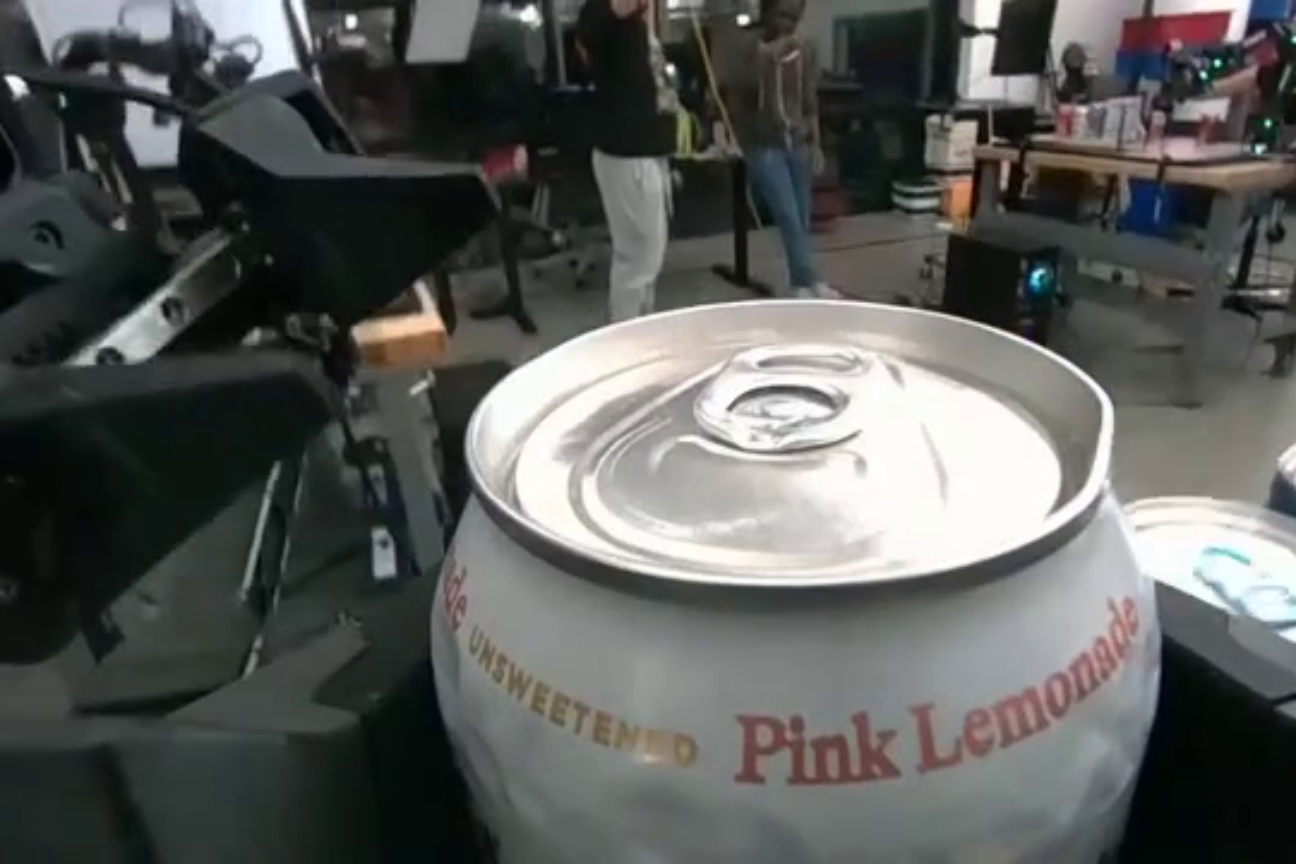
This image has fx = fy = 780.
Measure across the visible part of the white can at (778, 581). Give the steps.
Physical span ≈ 6.6 cm
Opposite edges: (440, 581), (1150, 581)
Span in pixels = 1150 - 440 = 710 px
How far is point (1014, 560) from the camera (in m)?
0.058
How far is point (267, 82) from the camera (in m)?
0.219
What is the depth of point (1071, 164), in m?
3.037
